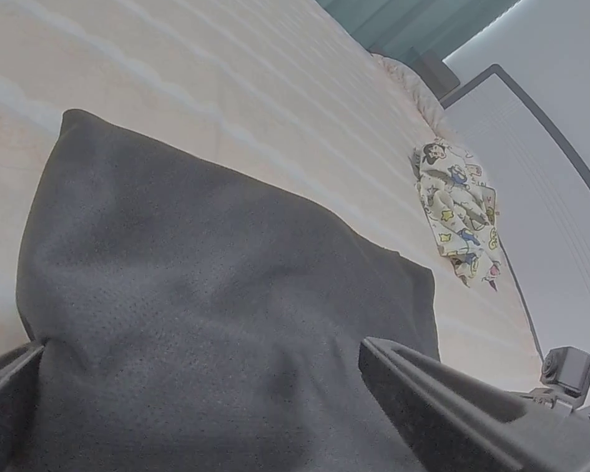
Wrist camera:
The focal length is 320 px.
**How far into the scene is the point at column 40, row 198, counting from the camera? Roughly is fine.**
9 centimeters

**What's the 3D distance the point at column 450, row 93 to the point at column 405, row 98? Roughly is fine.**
62 centimeters

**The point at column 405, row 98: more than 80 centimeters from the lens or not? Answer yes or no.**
yes

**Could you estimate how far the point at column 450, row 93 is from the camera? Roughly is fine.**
154 centimeters

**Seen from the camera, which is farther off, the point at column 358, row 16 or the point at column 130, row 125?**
the point at column 358, row 16

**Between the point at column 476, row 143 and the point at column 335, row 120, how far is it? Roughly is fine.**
126 centimeters

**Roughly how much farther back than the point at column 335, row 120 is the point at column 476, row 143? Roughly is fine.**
97 centimeters

